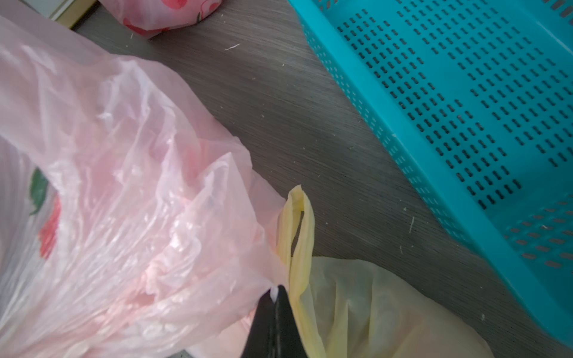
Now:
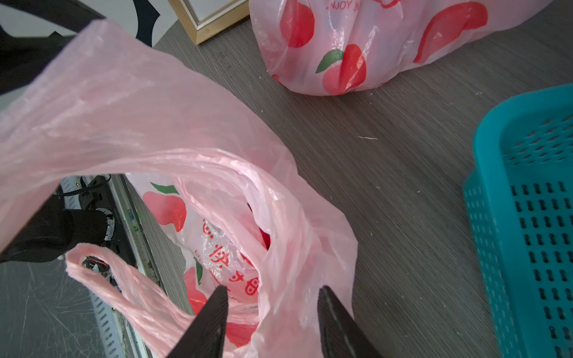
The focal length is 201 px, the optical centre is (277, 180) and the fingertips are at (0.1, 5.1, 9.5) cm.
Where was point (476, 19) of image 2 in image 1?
out of view
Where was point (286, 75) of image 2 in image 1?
[134, 16]
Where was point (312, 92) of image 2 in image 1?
[163, 20]
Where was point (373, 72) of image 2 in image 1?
out of view
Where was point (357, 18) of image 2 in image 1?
out of view
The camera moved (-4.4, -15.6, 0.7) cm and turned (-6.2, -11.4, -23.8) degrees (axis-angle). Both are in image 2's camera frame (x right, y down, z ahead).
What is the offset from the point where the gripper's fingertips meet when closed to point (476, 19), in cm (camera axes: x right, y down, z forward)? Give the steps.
Same point in image 1: out of view, so can't triangulate
Depth ~ 16.9 cm
Right of the camera ~ 16.8 cm
Down from the camera ~ -12.6 cm
From the fingertips = (right, down, depth) - fingertips = (16.8, -12.6, 16.9) - (0.1, 5.1, 9.5) = (16.7, -17.7, 7.4) cm
Would the fingertips close on that exact spot? no
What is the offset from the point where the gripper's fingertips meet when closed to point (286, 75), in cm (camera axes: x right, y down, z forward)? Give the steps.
Same point in image 1: (134, 16)
Lens distortion: small
Corrected for the turn = (134, 16) rotated by (6.2, 11.4, 23.8) degrees = (255, -46)
Parallax in y = -46 - 75 = -121 px
Pixels from centre = -46 - 180 = -226 px
Depth = (focal length * move down - pixels from centre * move ahead) / parallax = (201 * (-15.6) - (-226) * 0.7) / (-121) = (-3135.6 - (-158.2)) / (-121) = -2977.4 / (-121) = 24.6 cm
Right of the camera ~ 1.1 cm
Down from the camera ~ -12.0 cm
From the fingertips = (right, down, depth) - fingertips = (1.1, -12.0, 24.6) - (0.1, 5.1, 9.5) = (1.0, -17.1, 15.1) cm
Would the fingertips close on that exact spot? no
